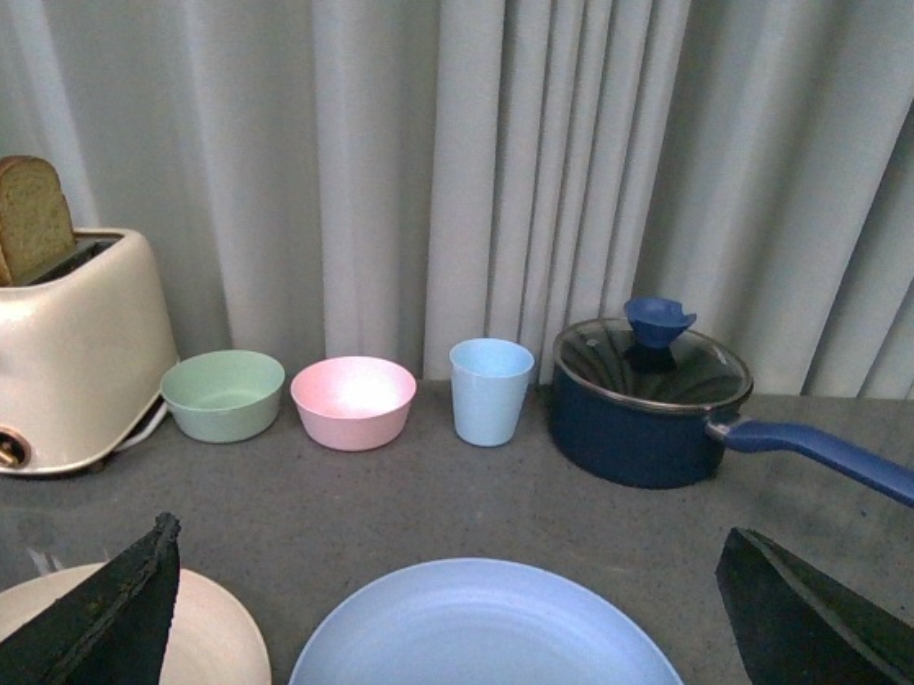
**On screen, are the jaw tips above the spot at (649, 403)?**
no

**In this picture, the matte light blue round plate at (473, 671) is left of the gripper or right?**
right

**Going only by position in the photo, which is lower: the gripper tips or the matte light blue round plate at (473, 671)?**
the matte light blue round plate at (473, 671)

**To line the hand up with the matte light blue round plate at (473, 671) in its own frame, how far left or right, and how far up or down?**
right 4.0 centimetres and down 26.3 centimetres

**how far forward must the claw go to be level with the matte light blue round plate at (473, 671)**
approx. 17.8 centimetres

